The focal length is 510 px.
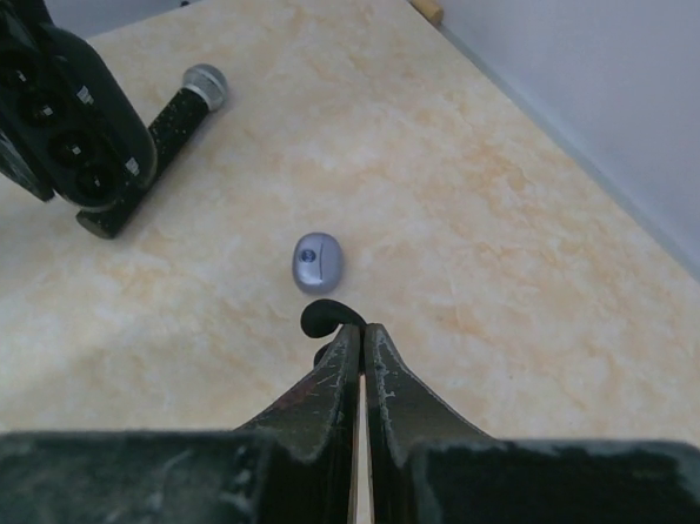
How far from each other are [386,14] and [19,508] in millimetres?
777

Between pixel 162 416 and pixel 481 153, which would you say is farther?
pixel 481 153

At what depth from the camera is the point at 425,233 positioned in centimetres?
54.5

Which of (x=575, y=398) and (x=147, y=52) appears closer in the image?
(x=575, y=398)

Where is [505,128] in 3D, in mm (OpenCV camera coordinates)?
(193, -166, 621)

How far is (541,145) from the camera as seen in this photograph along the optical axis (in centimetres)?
61.1

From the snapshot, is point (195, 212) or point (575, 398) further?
point (195, 212)

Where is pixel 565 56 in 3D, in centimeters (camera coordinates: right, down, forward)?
(25.3, -24.1, 58.2)

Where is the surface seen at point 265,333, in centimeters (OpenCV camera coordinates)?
(-7.9, 6.7, 48.6)

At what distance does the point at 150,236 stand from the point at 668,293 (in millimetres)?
548

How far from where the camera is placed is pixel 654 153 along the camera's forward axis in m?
0.538

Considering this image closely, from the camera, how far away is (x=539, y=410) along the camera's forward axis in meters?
0.458

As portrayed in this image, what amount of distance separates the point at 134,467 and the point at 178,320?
1.580ft

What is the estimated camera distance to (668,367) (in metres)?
0.482

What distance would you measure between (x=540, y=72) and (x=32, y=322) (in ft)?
2.048

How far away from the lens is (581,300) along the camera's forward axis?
51.4 cm

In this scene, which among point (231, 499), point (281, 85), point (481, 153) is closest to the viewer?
point (231, 499)

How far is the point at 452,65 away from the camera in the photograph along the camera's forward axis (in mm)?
670

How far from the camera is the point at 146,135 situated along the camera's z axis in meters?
0.206

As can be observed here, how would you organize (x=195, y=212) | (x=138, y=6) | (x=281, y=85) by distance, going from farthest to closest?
(x=138, y=6) > (x=281, y=85) > (x=195, y=212)

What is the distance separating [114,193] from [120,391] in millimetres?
297

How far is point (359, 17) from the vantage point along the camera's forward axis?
2.328 feet

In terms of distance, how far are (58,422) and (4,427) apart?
0.142ft
